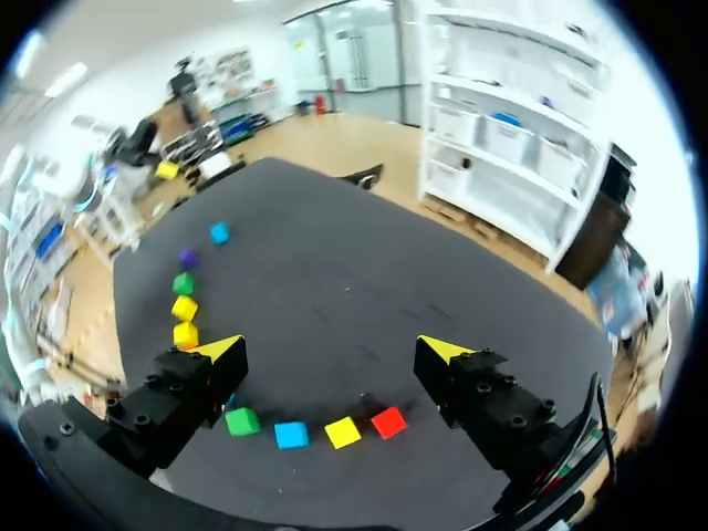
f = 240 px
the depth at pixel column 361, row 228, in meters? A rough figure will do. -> 0.5 meters
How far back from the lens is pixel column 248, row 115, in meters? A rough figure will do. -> 3.5 meters
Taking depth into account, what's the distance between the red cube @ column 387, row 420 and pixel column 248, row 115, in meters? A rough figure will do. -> 4.6 meters
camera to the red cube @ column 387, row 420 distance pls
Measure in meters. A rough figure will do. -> 0.2 meters
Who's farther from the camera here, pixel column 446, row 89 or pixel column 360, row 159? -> Pixel column 360, row 159
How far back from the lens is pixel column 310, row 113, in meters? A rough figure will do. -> 4.1 meters
